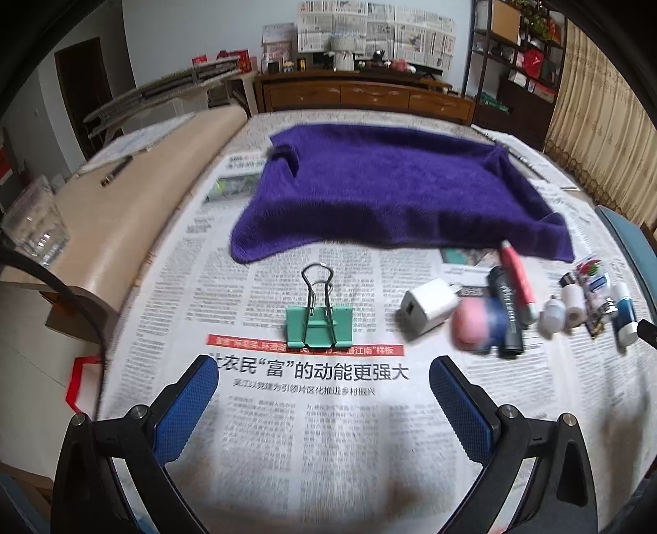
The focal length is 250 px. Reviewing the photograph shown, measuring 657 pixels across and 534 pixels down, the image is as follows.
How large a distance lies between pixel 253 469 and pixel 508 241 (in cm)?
28.1

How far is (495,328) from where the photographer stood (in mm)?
142

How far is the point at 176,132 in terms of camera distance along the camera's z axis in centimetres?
34.1

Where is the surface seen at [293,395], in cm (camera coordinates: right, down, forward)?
(-1.8, 6.6, 14.1)

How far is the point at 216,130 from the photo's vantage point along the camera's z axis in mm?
345

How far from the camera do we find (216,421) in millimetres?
130

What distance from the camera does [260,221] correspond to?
19.9 centimetres

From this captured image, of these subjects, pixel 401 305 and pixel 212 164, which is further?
pixel 212 164

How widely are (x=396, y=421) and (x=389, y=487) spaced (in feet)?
0.138

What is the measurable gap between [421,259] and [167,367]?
216 mm

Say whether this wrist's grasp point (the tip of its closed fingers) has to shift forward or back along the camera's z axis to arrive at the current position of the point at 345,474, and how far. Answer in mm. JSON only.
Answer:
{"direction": "back", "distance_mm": 18}

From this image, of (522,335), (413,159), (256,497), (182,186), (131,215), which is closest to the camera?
(256,497)

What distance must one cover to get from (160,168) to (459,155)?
1.419 ft

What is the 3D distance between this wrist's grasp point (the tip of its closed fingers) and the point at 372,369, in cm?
3.9

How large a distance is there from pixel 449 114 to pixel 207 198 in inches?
88.41

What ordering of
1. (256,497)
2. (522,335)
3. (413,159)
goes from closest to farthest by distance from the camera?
(256,497) < (522,335) < (413,159)

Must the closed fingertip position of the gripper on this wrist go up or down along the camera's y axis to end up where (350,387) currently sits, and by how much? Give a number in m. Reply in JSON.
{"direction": "down", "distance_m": 0.027}

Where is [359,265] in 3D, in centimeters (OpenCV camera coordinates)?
(2.8, -1.6, 19.8)

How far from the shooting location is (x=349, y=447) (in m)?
0.122

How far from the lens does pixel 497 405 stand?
0.417 ft

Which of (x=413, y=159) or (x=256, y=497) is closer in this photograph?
(x=256, y=497)

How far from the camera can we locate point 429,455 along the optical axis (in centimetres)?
11.5

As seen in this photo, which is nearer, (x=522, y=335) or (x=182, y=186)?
(x=522, y=335)

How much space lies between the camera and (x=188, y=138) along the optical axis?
31.0cm

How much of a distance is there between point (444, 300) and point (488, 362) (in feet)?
0.199

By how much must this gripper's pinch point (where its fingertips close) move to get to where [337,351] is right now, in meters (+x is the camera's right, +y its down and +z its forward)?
(0.008, 0.007, 0.028)

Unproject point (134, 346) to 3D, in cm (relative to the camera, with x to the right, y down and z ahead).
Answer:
(-15.3, 4.9, 15.7)
